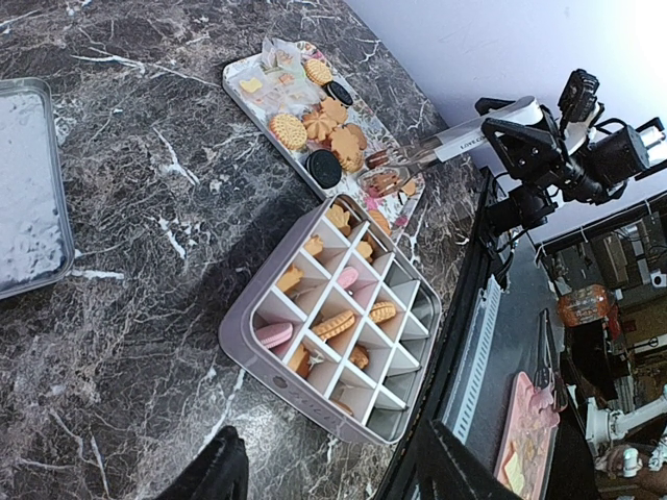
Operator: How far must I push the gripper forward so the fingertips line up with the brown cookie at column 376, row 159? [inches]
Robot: 15.9
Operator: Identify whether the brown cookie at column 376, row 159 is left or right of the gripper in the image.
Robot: right
